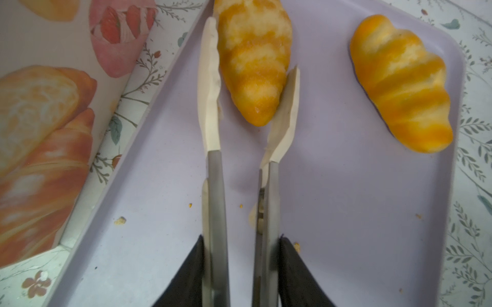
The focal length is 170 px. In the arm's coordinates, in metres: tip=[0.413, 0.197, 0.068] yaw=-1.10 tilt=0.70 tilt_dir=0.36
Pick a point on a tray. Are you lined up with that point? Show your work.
Tray: at (364, 192)
Spot straight below the gripper: (237, 229)
Offset right in the image ≈ 0.117 m
Offset up in the image ≈ 0.027 m
Image right, in the arm's axes = (cos(yaw), sin(yaw)) = (cos(-1.10), sin(-1.10)) = (0.454, -0.891)
Image up, in the arm's axes = (-sin(yaw), cos(yaw)) = (0.891, 0.454)
Move = offset right × image right + offset up × image up = 0.117 × (0.454, -0.891) + 0.027 × (0.891, 0.454) = (0.077, -0.092) m
Goal = tip + move = (0.413, 0.197) + (0.077, -0.092) = (0.490, 0.105) m
Distance to move = √(0.077² + (-0.092)²) = 0.120 m
Lined up (within 0.02 m)? 0.120 ≥ 0.02, so no
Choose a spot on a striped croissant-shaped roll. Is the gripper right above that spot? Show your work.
Striped croissant-shaped roll: at (255, 27)
Spot straight below the gripper: (237, 229)
Offset right in the image ≈ 0.009 m
Offset up in the image ≈ 0.135 m
Image right, in the arm's axes = (cos(yaw), sin(yaw)) = (cos(-1.10), sin(-1.10)) = (0.454, -0.891)
Image up, in the arm's axes = (-sin(yaw), cos(yaw)) = (0.891, 0.454)
Move = offset right × image right + offset up × image up = 0.009 × (0.454, -0.891) + 0.135 × (0.891, 0.454) = (0.124, 0.053) m
Goal = tip + move = (0.413, 0.197) + (0.124, 0.053) = (0.537, 0.250) m
Distance to move = √(0.124² + 0.053²) = 0.135 m
Lined up (within 0.02 m)? 0.135 ≥ 0.02, so no
